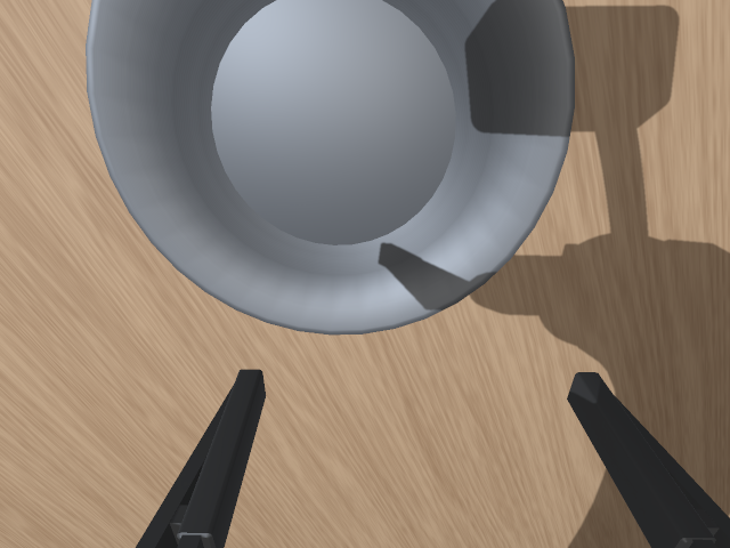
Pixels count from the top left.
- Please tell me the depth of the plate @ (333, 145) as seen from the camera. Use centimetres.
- 18.7 centimetres
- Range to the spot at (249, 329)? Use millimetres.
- 244 millimetres
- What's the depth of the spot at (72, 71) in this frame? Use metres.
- 0.181 metres
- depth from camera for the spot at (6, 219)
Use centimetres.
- 21.6 centimetres
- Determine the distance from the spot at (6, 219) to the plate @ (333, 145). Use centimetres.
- 17.9 centimetres
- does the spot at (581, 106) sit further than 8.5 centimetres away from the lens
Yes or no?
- Yes
